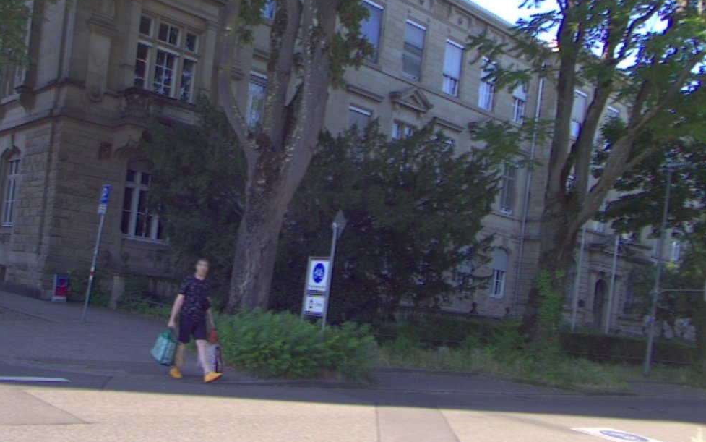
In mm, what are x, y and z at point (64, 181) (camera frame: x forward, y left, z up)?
(22475, 9442, 1330)

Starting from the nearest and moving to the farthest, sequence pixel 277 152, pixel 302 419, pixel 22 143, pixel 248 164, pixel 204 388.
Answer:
pixel 302 419 < pixel 204 388 < pixel 277 152 < pixel 248 164 < pixel 22 143

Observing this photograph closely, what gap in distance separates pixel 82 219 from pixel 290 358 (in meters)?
13.5

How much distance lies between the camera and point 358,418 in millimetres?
9435

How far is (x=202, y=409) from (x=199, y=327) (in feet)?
9.32

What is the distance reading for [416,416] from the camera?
417 inches

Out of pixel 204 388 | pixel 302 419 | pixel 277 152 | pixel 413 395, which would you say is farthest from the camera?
pixel 277 152

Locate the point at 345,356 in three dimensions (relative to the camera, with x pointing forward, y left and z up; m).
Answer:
(13.61, 0.16, -2.48)

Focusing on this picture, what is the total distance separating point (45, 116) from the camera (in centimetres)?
2296

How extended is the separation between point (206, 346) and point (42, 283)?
13246 millimetres

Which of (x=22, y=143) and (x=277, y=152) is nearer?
(x=277, y=152)

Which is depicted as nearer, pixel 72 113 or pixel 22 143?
pixel 72 113

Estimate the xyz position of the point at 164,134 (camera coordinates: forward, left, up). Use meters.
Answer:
(19.08, 5.12, 2.27)

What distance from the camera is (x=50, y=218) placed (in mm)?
22269

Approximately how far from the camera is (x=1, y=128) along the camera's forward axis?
85.5 feet

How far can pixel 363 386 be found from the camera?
13.2 metres

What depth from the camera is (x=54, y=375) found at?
9.33m

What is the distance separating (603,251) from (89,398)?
42.8m

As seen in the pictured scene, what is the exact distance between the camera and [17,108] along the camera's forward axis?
2543 cm

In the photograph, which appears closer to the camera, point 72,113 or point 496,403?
point 496,403

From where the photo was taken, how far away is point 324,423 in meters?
8.58

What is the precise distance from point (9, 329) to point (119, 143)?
11.1 metres

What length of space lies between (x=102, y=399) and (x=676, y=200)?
81.3 feet
